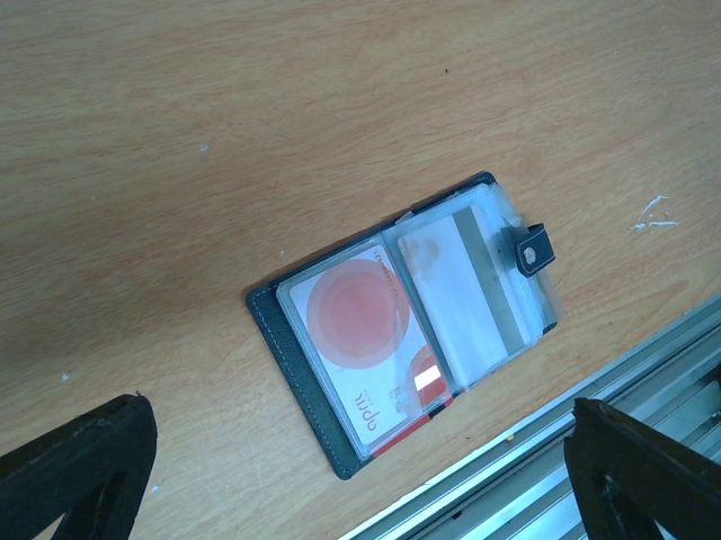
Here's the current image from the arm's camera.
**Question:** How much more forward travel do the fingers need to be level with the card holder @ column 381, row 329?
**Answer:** 0.11 m

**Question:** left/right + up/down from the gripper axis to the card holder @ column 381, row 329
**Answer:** 0.01 m to the right, then 0.05 m down

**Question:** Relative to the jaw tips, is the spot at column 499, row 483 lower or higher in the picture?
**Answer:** lower

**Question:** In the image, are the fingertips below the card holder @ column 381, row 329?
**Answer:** yes

